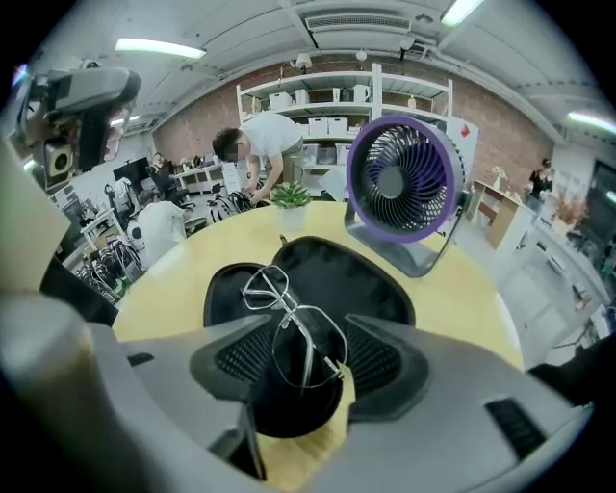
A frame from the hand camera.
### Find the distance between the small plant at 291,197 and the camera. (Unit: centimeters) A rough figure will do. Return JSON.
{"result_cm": 23}

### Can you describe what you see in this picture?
My gripper is over a pair of glasses and a black case on a yellow table with a purple fan and a small potted plant, while people are busy in the room behind.

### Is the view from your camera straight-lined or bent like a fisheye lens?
Bent like a fisheye lens.

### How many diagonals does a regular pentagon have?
A regular pentagon has five diagonals.

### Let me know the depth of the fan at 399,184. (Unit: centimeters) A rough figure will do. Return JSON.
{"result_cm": 14}

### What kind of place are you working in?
An indoor office or workshop.

